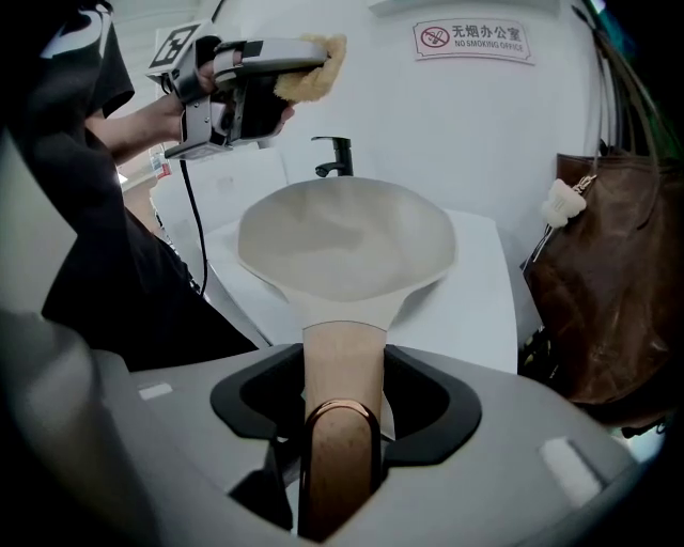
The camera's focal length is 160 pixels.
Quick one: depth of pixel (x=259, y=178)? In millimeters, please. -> Around 537 millimeters.
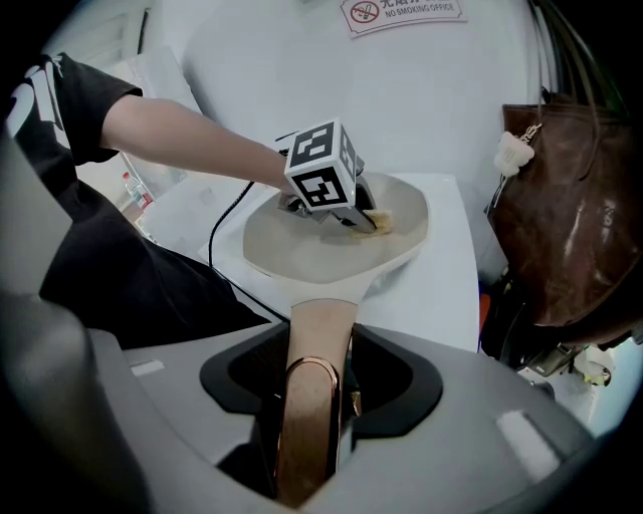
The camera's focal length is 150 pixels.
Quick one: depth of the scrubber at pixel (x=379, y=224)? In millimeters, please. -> Around 268 millimeters.
